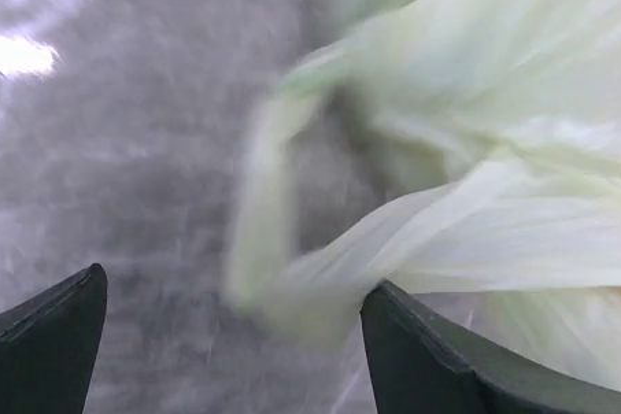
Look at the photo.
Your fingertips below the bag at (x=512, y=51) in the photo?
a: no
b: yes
b: yes
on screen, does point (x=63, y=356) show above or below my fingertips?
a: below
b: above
a: below
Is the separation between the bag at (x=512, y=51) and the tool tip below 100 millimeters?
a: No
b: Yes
a: No
